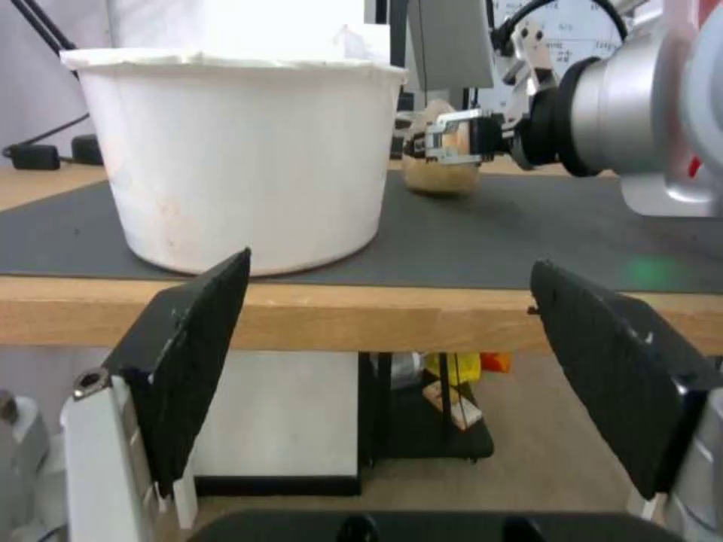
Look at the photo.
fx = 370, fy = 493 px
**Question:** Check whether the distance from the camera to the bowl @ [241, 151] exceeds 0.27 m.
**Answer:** No.

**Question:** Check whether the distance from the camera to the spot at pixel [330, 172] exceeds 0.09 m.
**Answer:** Yes.

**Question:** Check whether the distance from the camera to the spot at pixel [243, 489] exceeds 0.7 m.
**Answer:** Yes.

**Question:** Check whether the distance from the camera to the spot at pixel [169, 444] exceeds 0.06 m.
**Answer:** Yes.

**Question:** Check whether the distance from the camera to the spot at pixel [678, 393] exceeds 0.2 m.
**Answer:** No.

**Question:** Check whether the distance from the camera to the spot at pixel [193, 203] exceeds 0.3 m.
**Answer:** No.

